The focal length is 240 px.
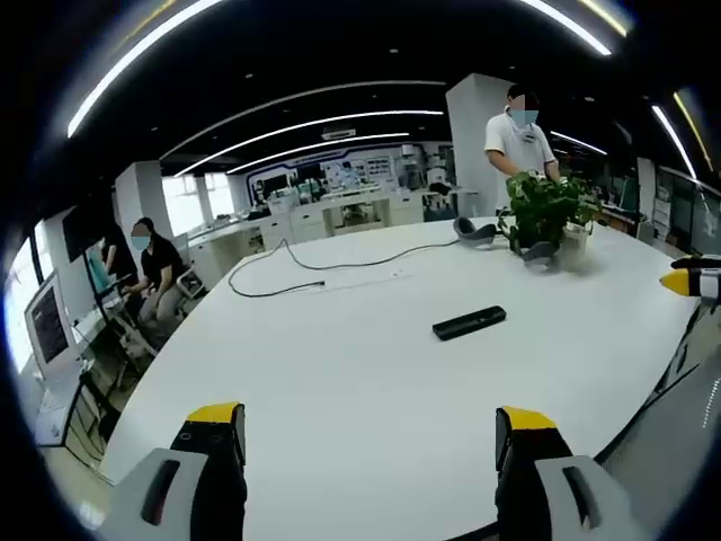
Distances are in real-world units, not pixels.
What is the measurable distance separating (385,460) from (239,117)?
4.447 meters

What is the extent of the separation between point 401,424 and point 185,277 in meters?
2.060

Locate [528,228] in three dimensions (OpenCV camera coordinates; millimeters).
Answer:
(479, -189, 602)

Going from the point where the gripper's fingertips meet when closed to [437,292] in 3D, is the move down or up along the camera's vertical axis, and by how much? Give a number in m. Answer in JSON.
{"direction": "up", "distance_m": 0.044}

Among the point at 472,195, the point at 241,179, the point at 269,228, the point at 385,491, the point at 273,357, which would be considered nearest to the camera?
the point at 385,491

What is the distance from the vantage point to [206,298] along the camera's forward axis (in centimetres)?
72.2

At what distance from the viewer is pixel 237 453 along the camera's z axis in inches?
2.53

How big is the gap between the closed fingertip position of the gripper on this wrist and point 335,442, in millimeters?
189

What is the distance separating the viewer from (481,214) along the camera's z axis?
2.786 meters

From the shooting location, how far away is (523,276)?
21.19 inches

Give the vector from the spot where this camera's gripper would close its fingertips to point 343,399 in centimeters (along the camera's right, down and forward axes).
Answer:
(-4.0, 10.3, 18.4)

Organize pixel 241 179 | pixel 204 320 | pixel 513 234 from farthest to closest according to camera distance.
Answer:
1. pixel 241 179
2. pixel 513 234
3. pixel 204 320

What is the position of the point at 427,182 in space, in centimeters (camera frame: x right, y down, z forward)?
(74.1, -146.4, 295.2)

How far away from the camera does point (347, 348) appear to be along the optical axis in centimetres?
40.7

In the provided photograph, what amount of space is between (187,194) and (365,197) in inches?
144.30

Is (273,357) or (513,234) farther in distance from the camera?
(513,234)

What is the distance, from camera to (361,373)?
0.350 metres

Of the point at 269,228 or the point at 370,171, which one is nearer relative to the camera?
the point at 269,228

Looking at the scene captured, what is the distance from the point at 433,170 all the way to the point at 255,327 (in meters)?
3.187

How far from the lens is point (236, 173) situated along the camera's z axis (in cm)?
457.3

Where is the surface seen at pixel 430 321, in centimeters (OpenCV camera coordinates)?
(11.0, 6.1, 44.1)

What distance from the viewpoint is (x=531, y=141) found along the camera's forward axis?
104.5 cm

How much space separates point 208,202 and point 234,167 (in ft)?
4.088

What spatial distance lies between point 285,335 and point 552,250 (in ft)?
2.361

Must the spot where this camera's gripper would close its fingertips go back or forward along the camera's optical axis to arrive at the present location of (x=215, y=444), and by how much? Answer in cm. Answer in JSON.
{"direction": "back", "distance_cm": 6.5}

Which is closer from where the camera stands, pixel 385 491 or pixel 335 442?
pixel 385 491

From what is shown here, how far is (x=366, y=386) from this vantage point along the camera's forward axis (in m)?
0.326
